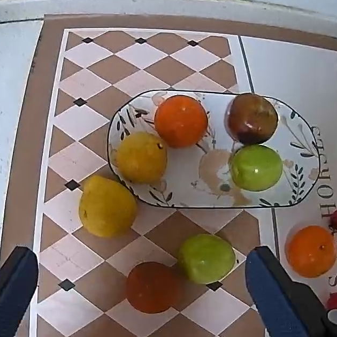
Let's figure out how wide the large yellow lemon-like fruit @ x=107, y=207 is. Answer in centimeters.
about 6.1 cm
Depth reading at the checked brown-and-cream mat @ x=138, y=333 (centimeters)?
about 32.5 cm
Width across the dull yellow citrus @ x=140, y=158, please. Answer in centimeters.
about 5.8 cm
